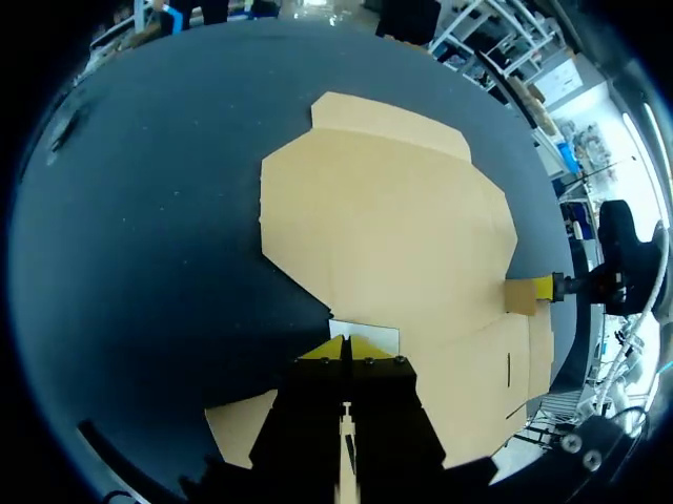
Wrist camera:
Please verify whether the lens is less than 0.4 meters from the spot at pixel <450, 227>. -> yes
Where along the depth axis is the spot at pixel <446, 135>, counting from the camera in m? -> 0.209
What's the depth of the spot at pixel <471, 179> in this frame in m? -> 0.209
Distance of the box near <389, 221> from the lens in m? -> 0.157
How distant is the spot at pixel <324, 355> from the box near <389, 221> in m? -> 0.106
What's the depth of the spot at pixel <314, 271> in this frame in m? -> 0.131
Depth of the spot at pixel <324, 355> from the viewer in m? -> 0.086
